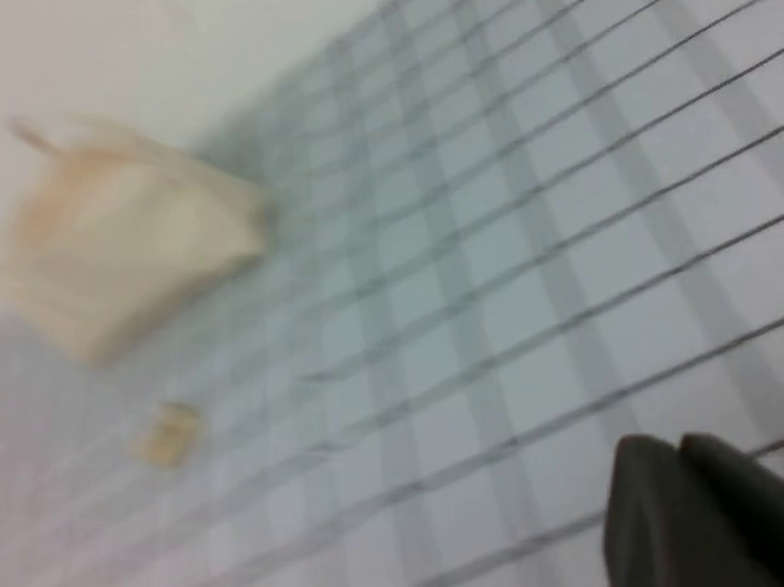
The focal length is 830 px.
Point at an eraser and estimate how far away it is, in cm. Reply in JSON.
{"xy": [169, 433], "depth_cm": 49.9}
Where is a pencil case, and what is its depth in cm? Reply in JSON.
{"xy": [125, 256], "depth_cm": 56.7}
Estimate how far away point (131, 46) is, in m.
0.642
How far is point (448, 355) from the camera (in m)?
0.402
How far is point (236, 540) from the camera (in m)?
0.419
